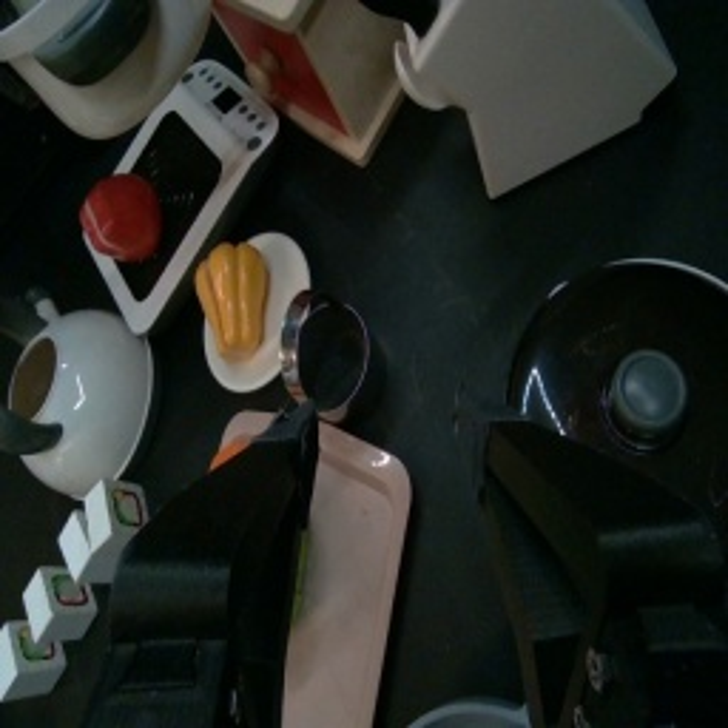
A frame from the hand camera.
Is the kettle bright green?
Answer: No, the kettle is white.
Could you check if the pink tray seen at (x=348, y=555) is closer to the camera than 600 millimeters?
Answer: Yes
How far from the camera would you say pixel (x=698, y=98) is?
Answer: Around 259 millimeters
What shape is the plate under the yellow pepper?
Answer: The plate is oval.
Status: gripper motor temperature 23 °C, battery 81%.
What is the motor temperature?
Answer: 23 °C
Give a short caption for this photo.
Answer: Gripper above toy kitchen items on a dark surface
